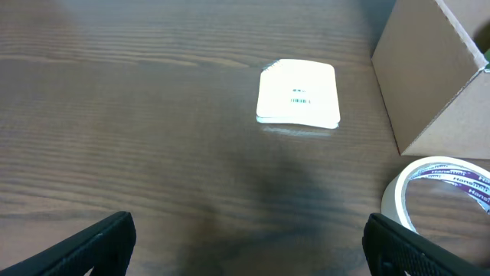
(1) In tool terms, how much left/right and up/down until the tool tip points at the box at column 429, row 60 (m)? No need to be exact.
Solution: The offset is 0.13 m right and 0.04 m up.
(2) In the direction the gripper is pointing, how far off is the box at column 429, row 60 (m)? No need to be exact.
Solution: Close to 0.12 m.
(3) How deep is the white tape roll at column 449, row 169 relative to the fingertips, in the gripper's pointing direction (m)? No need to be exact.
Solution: 0.09 m in the pointing direction.
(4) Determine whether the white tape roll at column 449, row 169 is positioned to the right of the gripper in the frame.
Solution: yes
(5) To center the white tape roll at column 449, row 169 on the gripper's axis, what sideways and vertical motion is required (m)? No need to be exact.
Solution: Aligning the claw with the white tape roll at column 449, row 169 in gripper coordinates takes 0.16 m right and 0.03 m down.
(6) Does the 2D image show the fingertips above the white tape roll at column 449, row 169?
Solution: No.
